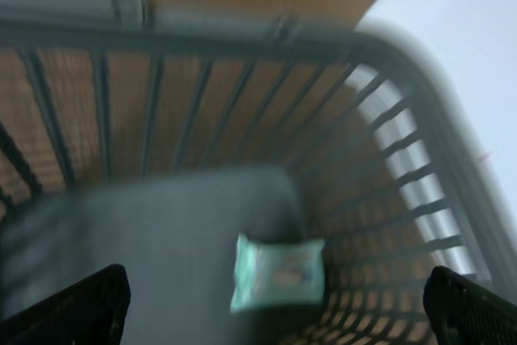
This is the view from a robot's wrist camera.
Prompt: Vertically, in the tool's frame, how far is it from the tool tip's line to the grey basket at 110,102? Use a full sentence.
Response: Seen from the wrist camera, the grey basket at 110,102 sits off the gripper axis vertically, at 0.6 in up.

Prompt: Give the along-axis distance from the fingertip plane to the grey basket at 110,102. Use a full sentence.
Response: Looking down the gripper's axis, the fingertips are behind the grey basket at 110,102 by 6.6 in.

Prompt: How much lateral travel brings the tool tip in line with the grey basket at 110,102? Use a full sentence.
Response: Taken left-right from the claw, the grey basket at 110,102 is located 5.0 in to the left.

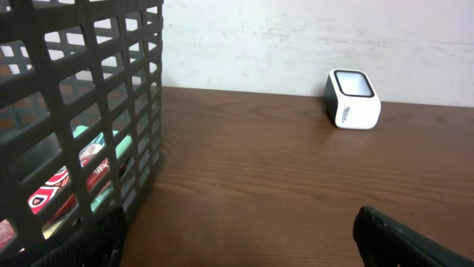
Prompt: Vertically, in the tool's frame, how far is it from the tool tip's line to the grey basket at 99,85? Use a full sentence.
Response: Seen from the wrist camera, the grey basket at 99,85 sits off the gripper axis vertically, at 1.3 in up.

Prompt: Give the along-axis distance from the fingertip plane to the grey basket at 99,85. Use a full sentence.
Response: Looking down the gripper's axis, the fingertips are behind the grey basket at 99,85 by 3.2 in.

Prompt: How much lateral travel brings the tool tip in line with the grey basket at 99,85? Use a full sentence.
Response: Taken left-right from the claw, the grey basket at 99,85 is located 3.5 in to the left.

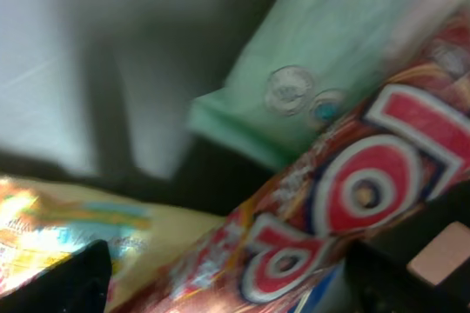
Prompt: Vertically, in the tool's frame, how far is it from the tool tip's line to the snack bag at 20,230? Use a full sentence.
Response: Seen from the wrist camera, the snack bag at 20,230 sits off the gripper axis vertically, at 0.3 in up.

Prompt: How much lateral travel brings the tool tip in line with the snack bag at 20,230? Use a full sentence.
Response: Taken left-right from the claw, the snack bag at 20,230 is located 2.7 in to the left.

